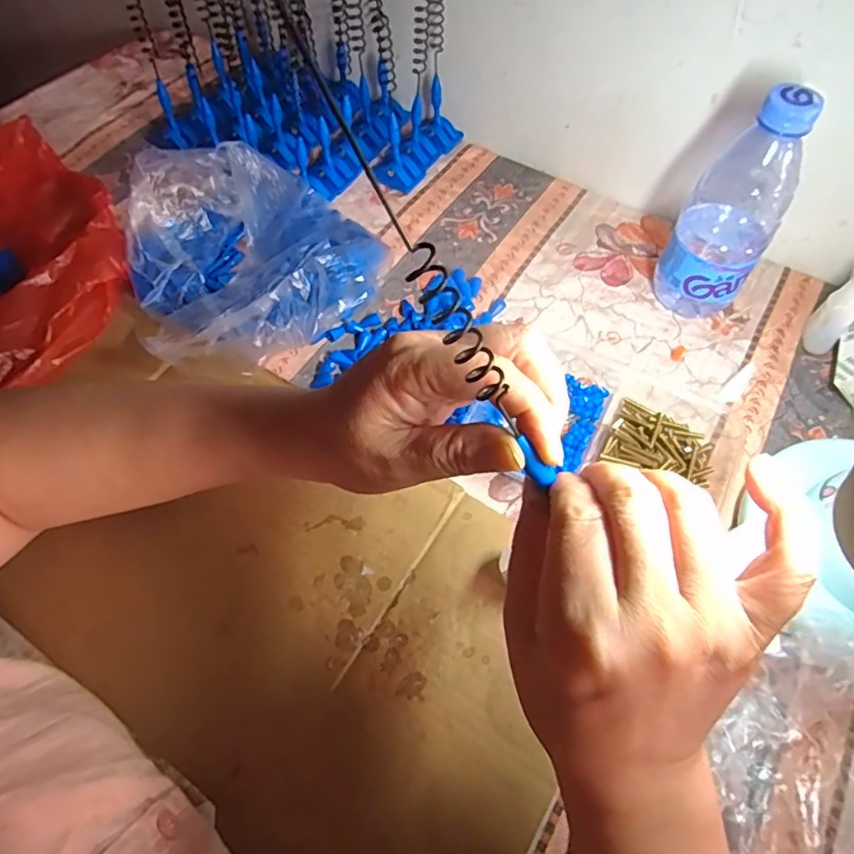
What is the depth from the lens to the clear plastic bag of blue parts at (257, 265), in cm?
43.6
